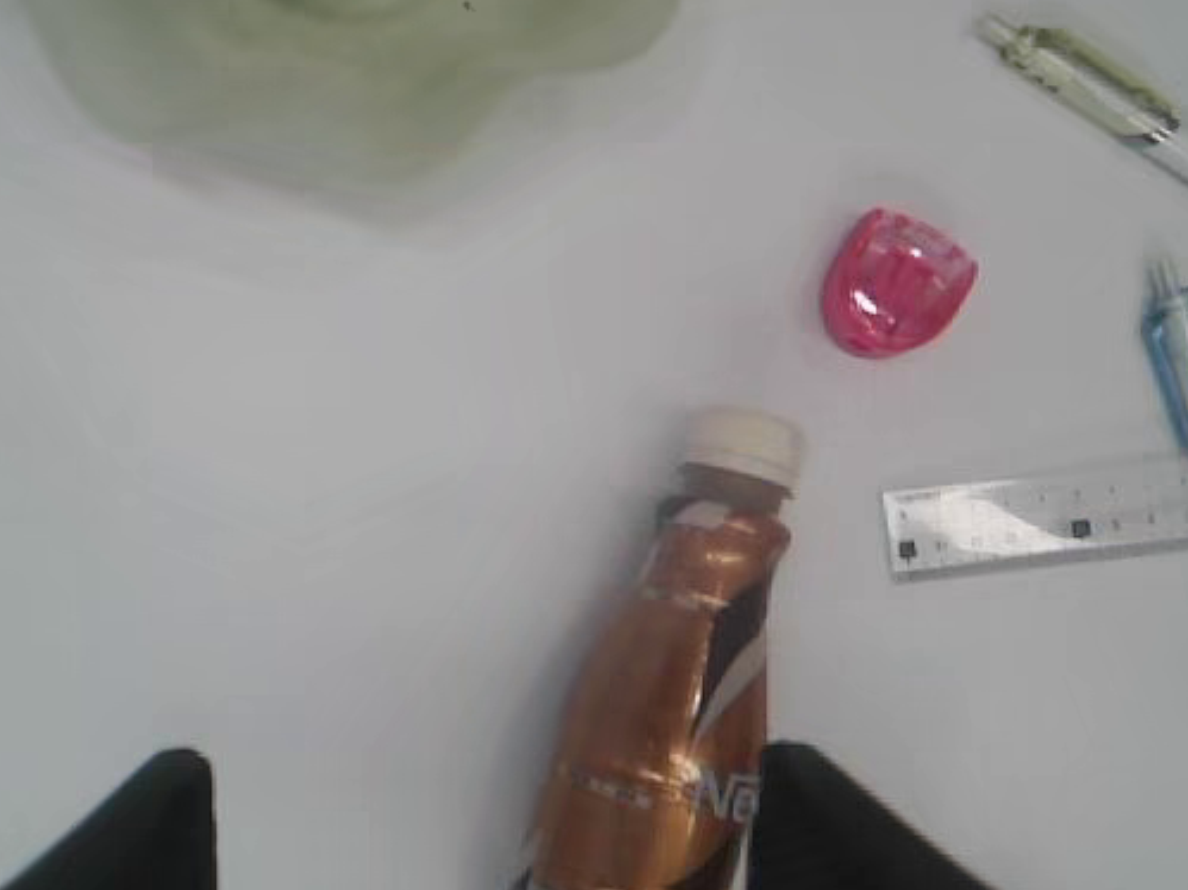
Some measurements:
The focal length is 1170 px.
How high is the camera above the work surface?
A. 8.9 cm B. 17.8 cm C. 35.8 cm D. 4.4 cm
C.

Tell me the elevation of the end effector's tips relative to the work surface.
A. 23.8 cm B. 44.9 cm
A.

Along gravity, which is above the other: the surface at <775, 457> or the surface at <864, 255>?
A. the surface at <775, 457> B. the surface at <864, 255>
A.

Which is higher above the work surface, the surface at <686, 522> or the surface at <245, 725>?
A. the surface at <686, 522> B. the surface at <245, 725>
A.

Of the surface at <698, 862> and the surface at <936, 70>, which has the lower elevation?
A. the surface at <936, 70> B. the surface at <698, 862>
A.

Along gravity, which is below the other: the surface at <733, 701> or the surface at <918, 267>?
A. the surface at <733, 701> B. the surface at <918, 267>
B.

